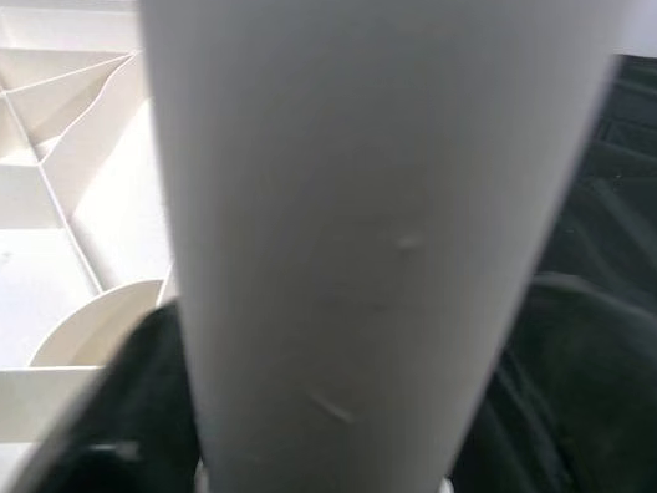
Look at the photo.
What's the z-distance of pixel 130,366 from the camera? Somewhere near 63 millimeters.
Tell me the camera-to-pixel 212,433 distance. It's about 63 millimeters away.
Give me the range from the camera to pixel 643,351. Somewhere near 63 millimeters.
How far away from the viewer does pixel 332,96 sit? The camera is 46 millimeters from pixel 332,96.
